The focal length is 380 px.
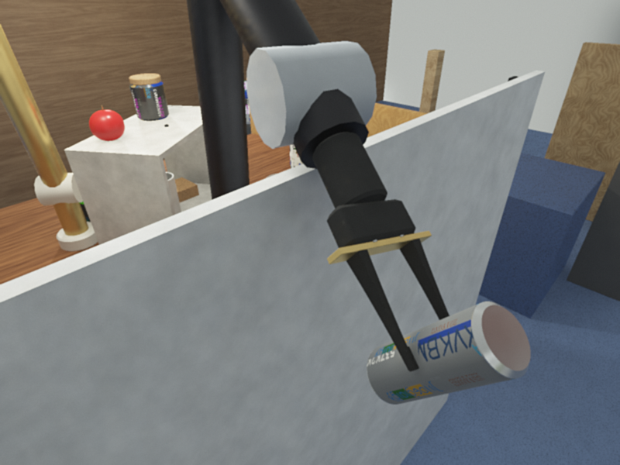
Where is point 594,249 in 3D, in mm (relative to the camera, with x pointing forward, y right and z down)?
(2000, 1486, 91)

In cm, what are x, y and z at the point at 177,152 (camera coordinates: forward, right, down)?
(119.4, -41.4, -25.0)

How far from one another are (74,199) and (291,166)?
0.609 meters

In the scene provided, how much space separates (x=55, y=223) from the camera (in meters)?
1.059

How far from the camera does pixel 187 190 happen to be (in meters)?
1.133

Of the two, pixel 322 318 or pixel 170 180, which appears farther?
pixel 170 180

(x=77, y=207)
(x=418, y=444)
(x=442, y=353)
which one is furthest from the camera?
(x=418, y=444)

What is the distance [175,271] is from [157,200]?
0.574 m

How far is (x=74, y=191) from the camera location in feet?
2.892

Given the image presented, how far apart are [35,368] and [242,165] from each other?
45.6cm

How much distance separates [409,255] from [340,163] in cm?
10.7

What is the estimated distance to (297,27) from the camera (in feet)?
1.273

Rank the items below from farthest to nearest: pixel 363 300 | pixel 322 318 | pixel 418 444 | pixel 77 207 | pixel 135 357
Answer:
pixel 418 444 → pixel 77 207 → pixel 363 300 → pixel 322 318 → pixel 135 357

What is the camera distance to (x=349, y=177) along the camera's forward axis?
34.4 cm

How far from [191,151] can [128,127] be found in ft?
0.810

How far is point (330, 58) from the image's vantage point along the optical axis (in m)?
0.367

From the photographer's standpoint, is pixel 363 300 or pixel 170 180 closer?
pixel 363 300

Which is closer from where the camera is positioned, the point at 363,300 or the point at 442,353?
the point at 442,353

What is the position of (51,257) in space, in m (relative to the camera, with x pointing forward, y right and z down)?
(0.923, -0.622, 0.061)

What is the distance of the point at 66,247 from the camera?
3.067 feet

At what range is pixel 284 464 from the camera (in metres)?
0.637

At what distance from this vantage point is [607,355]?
172.4 centimetres

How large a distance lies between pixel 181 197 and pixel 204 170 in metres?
0.133
